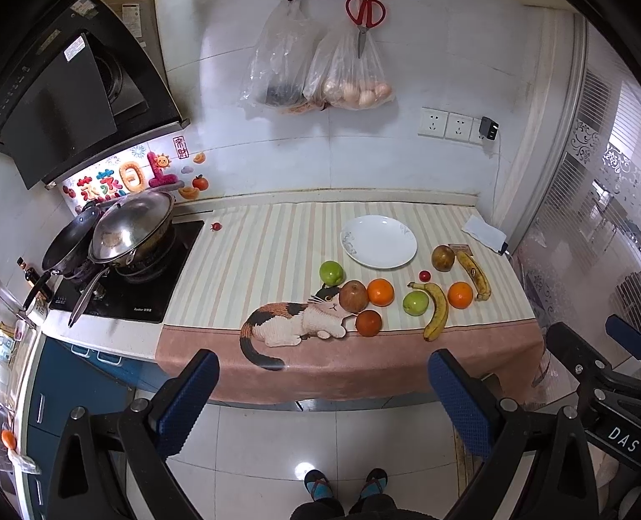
### Check whether the distance from the camera to the spot at pixel (496,134) exceeds 43 centimeters.
Yes

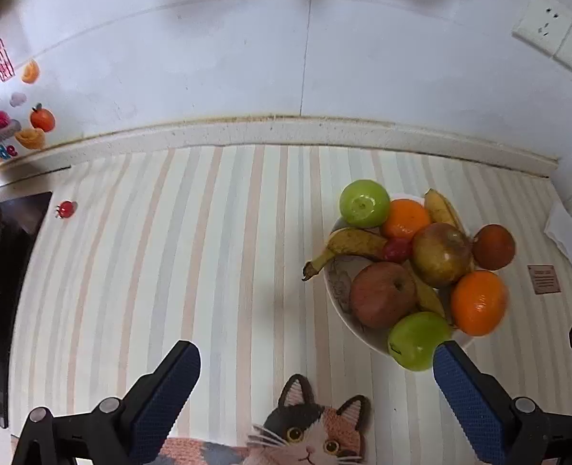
### Check whether the distance from the camera to the spot at pixel (434,203) exceeds 50 centimeters.
No

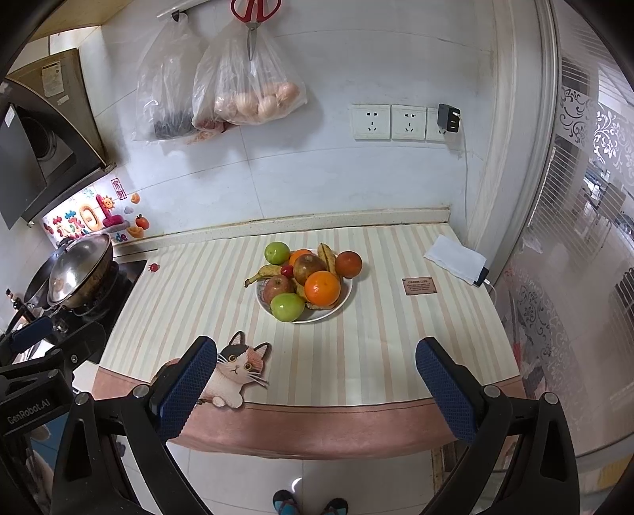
### Check whether the distance from the camera to the spot at pixel (379,238) exceeds 40 centimeters.
Yes

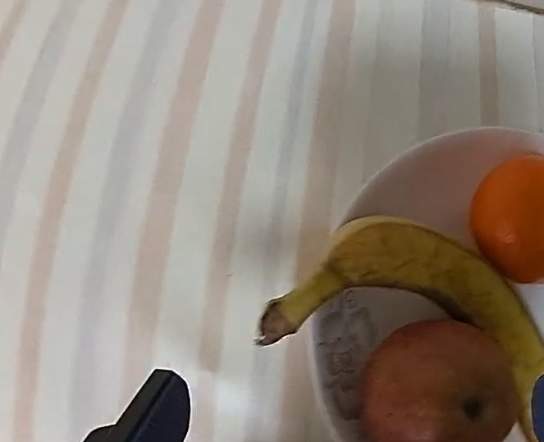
### Check whether the distance from the camera to the spot at pixel (42,135) exceeds 50 centimeters.
No

